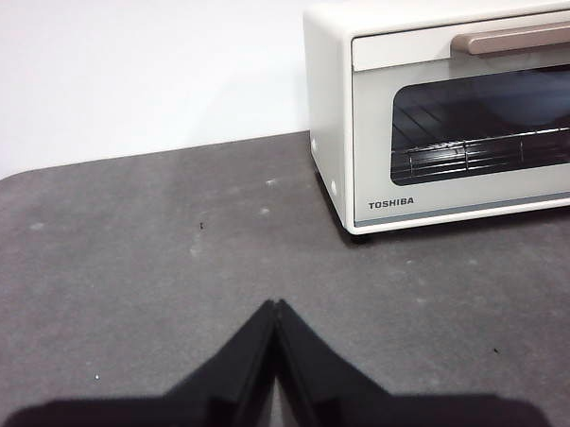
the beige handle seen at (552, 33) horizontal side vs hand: right
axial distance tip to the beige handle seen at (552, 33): 21.0 cm
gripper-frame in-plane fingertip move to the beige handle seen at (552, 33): right by 19.2 cm and up by 9.4 cm
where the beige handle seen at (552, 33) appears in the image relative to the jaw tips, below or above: above
